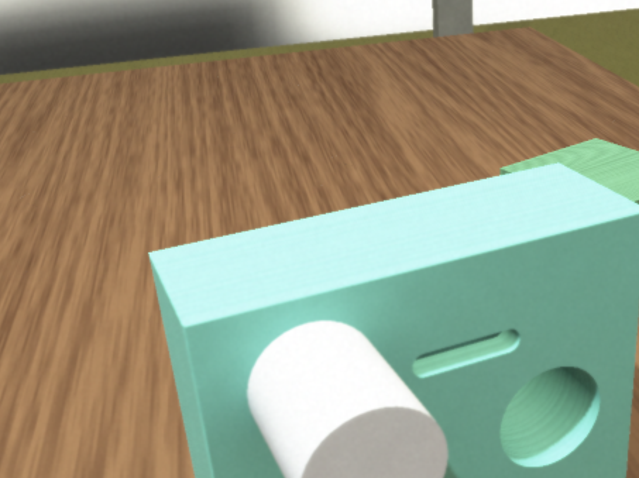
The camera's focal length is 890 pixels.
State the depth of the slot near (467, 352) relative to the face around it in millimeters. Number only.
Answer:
10
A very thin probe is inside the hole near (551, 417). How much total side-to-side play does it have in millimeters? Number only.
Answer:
38
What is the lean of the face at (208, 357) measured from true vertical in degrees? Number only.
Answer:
0
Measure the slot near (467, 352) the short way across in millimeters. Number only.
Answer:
8
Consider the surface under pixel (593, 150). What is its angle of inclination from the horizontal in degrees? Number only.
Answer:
0
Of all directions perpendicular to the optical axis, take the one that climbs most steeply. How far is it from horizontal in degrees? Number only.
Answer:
66
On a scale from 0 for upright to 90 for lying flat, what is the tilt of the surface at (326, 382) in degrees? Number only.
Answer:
75
